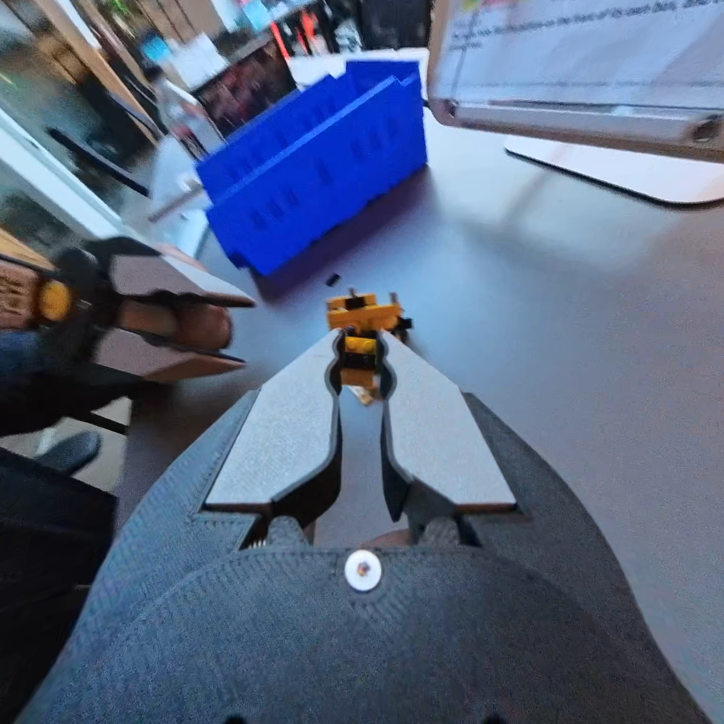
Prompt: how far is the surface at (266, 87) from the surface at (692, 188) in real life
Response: around 33.8 inches

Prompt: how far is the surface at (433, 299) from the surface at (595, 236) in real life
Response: around 5.2 inches

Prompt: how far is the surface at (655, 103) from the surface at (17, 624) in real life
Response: around 24.0 inches

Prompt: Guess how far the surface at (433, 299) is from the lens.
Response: around 10.6 inches

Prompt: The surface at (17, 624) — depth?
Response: around 10.4 inches

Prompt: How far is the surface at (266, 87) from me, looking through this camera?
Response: around 28.3 inches

